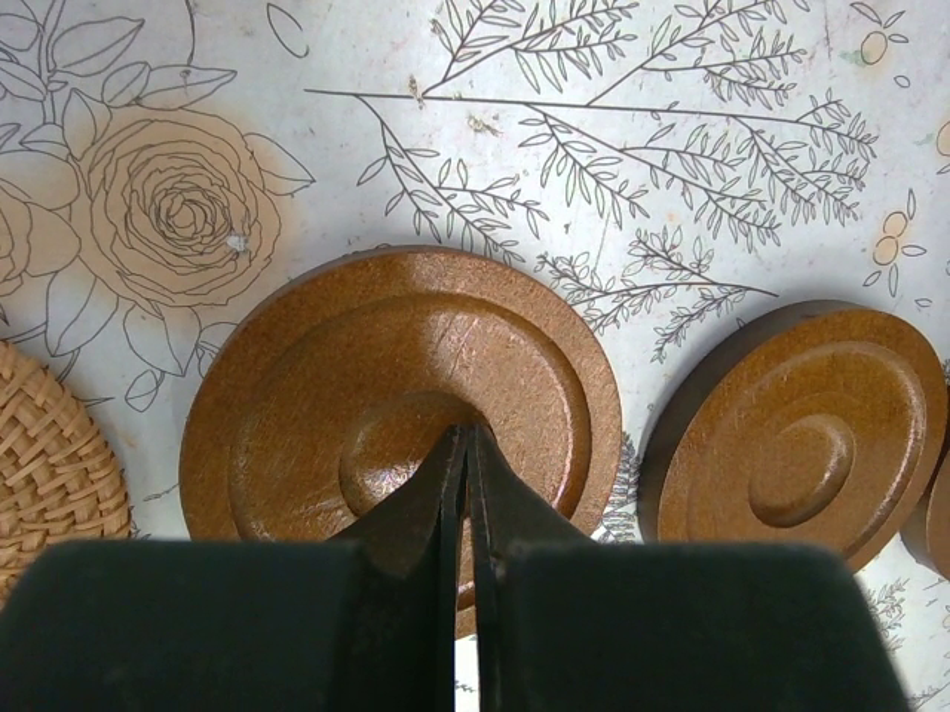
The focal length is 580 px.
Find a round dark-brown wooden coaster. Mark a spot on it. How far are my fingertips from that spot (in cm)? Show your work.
Where the fingertips would meet: at (464, 436), depth ≈ 14.9 cm
Round dark-brown wooden coaster: at (331, 392), depth ≈ 13.2 cm
Ahead = object depth - fingertip depth = 13.2 - 14.9 = -1.7 cm
Right of the fingertips ≈ -3.0 cm
Down from the fingertips ≈ -1.2 cm
Distance = √(ahead² + right² + down²) = √((-1.7)² + (-3.0)² + (-1.2)²) = 3.7 cm
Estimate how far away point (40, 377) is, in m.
0.12
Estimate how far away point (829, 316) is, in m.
0.16
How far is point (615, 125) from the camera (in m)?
0.14
